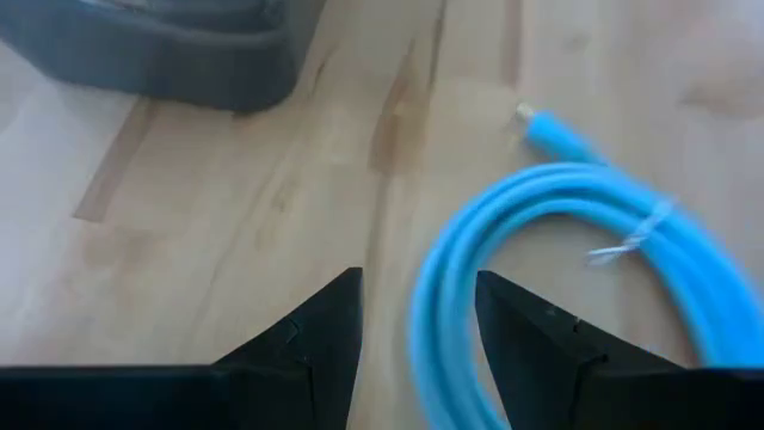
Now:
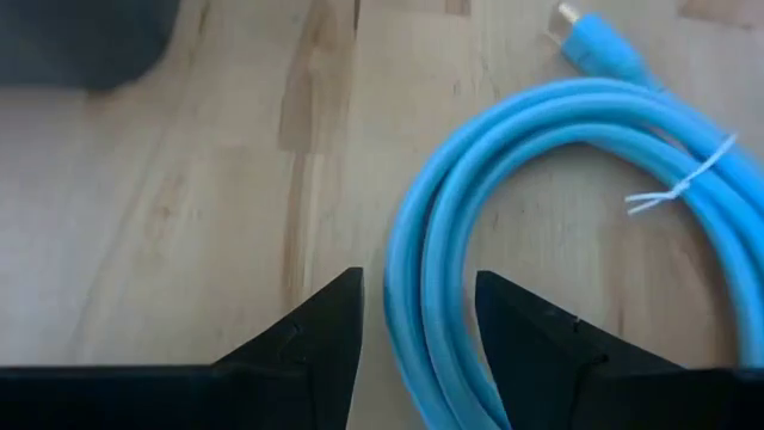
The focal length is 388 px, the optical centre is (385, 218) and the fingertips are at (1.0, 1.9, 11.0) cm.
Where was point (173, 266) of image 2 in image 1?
[281, 252]
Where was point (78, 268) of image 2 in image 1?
[209, 246]
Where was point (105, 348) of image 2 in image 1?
[218, 323]
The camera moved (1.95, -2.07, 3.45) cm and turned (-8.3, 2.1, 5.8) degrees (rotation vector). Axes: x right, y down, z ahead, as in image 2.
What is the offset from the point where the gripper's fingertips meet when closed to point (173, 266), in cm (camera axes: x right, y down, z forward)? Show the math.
In image 1: (281, 252)
Lens distortion: small
Corrected for the turn = (281, 252) rotated by (8.3, -2.1, -5.8) degrees = (267, 207)
Parallax in x = 267 - 173 = 94 px
Pixels from centre = 267 - 385 = -118 px
Depth = (focal length * move right - pixels from centre * move ahead) / parallax = (388 * 1.95 - (-118) * 3.45) / 94 = (756.6 - (-407.1)) / 94 = 1163.7 / 94 = 12.4 cm
Right of the camera = (x - centre x) * depth / focal length = (173 - 385) * 12.4 / 388 = -6.8 cm
Down from the camera = (y - centre y) * depth / focal length = (266 - 218) * 12.4 / 388 = 1.5 cm
Offset = (right, down, depth) - fingertips = (-6.8, 1.5, 12.4) - (1.0, 1.9, 11.0) = (-7.8, -0.4, 1.4) cm
If I closed now, would that point be between the fingertips? no
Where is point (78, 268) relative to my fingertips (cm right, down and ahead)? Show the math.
In image 1: (209, 246)
Lens distortion: small
Corrected for the turn = (209, 246) rotated by (8.3, -2.1, -5.8) degrees = (193, 208)
Parallax in x = 193 - 78 = 115 px
Pixels from centre = 193 - 385 = -192 px
Depth = (focal length * move right - pixels from centre * move ahead) / parallax = (388 * 1.95 - (-192) * 3.45) / 115 = (756.6 - (-662.4)) / 115 = 1419 / 115 = 12.3 cm
Right of the camera ~ -9.9 cm
Down from the camera ~ 1.6 cm
Offset = (right, down, depth) - fingertips = (-9.9, 1.6, 12.3) - (1.0, 1.9, 11.0) = (-10.9, -0.3, 1.3) cm
If I closed now, would that point be between the fingertips? no
